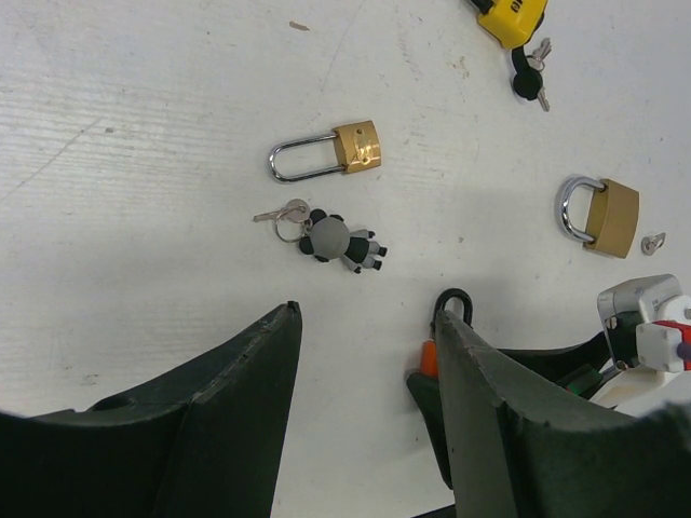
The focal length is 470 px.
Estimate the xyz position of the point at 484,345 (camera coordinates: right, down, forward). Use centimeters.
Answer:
(3.2, 2.0, 10.5)

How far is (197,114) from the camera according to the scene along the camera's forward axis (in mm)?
265

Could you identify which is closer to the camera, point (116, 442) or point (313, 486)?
point (116, 442)

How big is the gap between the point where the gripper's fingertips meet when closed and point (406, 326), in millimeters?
198

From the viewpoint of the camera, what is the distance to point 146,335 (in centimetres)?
26.6

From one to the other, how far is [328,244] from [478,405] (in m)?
0.221

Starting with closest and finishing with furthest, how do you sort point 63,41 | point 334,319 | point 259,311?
point 63,41
point 259,311
point 334,319

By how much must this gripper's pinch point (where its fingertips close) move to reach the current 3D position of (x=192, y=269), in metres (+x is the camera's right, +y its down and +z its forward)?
(-0.093, -0.013, 0.124)

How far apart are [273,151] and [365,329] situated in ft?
0.439

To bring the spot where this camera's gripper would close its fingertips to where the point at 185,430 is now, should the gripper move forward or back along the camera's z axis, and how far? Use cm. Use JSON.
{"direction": "back", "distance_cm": 8.1}

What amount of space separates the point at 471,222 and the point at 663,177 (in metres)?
0.266

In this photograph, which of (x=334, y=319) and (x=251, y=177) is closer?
(x=251, y=177)

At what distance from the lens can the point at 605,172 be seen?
1.387 ft

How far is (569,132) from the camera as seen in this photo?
39.5 cm

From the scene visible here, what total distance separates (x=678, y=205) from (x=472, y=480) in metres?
0.536

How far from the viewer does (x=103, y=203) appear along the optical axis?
0.821 feet

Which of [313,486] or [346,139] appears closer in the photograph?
[346,139]

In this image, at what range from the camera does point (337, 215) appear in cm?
29.8

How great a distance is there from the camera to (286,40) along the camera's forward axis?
282mm

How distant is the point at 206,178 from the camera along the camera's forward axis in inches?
10.67

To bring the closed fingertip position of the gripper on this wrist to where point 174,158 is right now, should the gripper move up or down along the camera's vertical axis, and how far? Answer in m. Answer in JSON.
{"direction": "up", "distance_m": 0.074}

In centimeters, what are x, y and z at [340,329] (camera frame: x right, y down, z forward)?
(-0.3, 4.8, 31.8)

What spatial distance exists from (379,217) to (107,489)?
277mm

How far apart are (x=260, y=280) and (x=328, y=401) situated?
9.8 cm

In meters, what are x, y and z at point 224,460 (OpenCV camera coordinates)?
(-0.021, 0.036, 0.084)

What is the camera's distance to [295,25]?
11.15 inches

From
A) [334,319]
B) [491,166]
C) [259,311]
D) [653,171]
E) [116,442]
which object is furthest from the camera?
[653,171]
